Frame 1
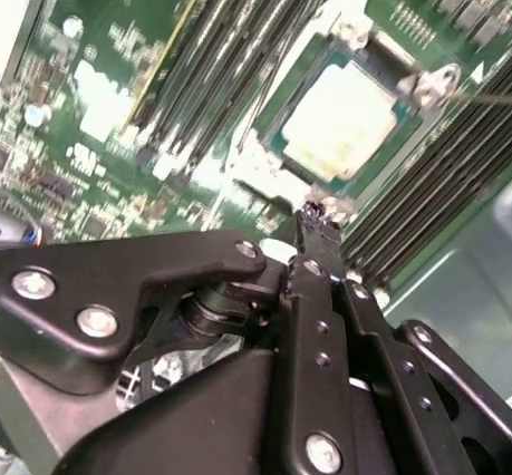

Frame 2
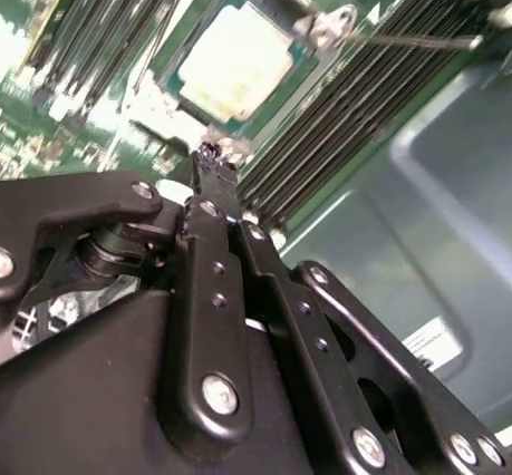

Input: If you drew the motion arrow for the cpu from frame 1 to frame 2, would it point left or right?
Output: Left
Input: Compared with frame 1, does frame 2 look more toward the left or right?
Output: Right
